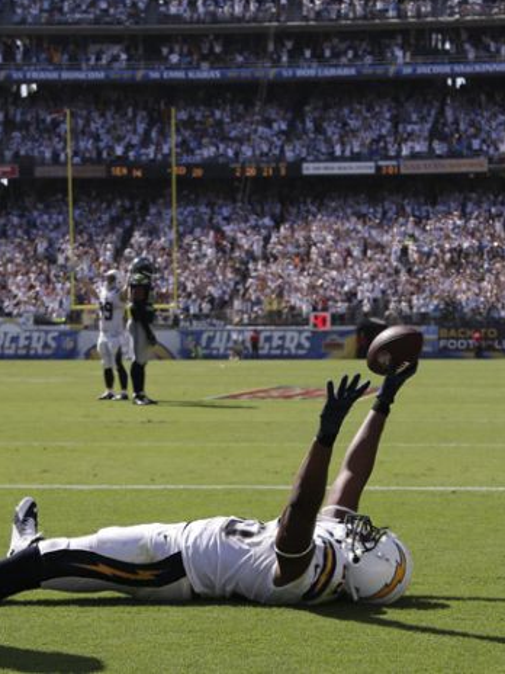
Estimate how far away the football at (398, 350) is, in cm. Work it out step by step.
Edge pixels: (367, 350), (422, 350)
True size ≈ 29.0 cm
Size in pixels = 422 − 367 = 55 px
Focal length ≈ 1260 px
Depth = focal length × true size / size in pixels = 1260 × 29.0 / 55 = 664.4 cm
